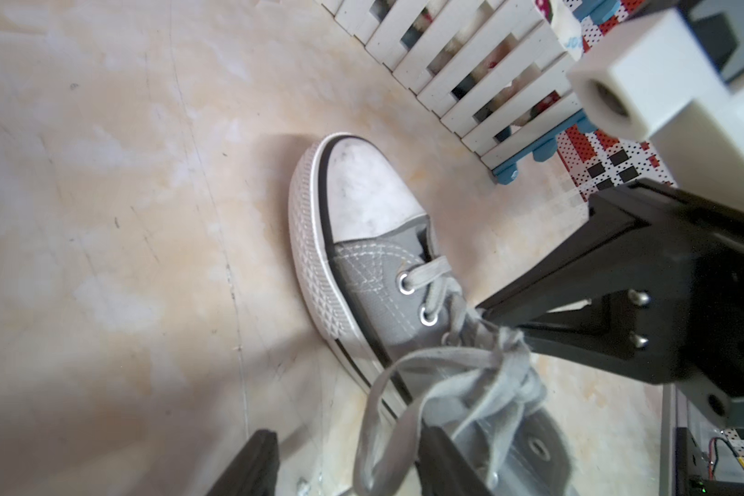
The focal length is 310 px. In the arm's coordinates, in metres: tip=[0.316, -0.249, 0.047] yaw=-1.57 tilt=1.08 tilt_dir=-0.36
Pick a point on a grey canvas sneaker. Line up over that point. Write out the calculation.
Grey canvas sneaker: pixel (440, 367)
Where the gripper would land: (294, 447)
Error right in the image ≈ 0.034 m
Error up in the image ≈ 0.024 m
Image right, in the arm's axes = (cos(yaw), sin(yaw)) = (cos(-1.57), sin(-1.57)) = (0.001, -1.000)
Image up, in the arm's axes = (-sin(yaw), cos(yaw)) = (1.000, 0.001)
Move = error right × image right + error up × image up = 0.034 × (0.001, -1.000) + 0.024 × (1.000, 0.001) = (0.024, -0.034) m
Target = tip + move = (0.316, -0.249) + (0.024, -0.034) = (0.340, -0.283) m
Length of the move = √(0.024² + (-0.034)²) = 0.042 m
Lined up already (within 0.02 m)? 0.042 ≥ 0.02, so no
